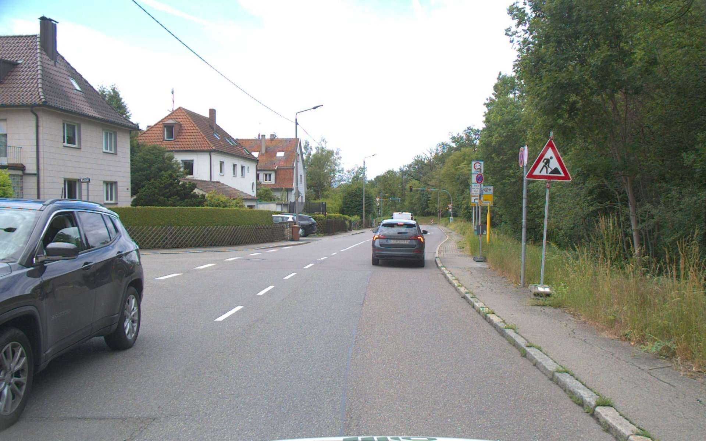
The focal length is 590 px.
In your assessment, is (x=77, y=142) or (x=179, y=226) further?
(x=77, y=142)

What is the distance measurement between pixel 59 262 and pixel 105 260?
117cm

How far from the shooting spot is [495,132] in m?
43.3

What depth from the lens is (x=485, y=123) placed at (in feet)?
151

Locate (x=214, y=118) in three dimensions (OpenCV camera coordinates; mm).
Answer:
(-14172, -9191, 58313)

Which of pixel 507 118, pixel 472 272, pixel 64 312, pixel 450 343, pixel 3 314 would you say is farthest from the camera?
pixel 507 118

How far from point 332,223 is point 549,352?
47.0 m

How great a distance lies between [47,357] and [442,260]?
16479 mm

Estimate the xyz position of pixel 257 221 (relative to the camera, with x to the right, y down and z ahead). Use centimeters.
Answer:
(-552, 25, 3251)

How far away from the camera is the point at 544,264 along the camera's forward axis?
1166 centimetres

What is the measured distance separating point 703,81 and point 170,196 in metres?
27.2

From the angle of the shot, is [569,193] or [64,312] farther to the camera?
[569,193]

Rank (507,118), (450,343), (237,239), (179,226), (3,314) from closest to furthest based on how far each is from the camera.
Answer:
(3,314), (450,343), (179,226), (237,239), (507,118)

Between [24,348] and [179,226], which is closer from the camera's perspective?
[24,348]

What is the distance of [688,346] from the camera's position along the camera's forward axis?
6386mm

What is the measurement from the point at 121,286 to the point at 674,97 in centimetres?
1465

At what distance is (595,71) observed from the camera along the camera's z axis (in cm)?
1590

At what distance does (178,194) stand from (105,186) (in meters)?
4.09

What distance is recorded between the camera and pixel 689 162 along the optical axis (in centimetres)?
1679

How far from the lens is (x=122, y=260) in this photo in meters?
6.52

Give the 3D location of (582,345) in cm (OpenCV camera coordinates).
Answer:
(264, 145, 700)

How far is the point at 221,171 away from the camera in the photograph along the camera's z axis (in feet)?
178

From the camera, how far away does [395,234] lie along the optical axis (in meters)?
18.2
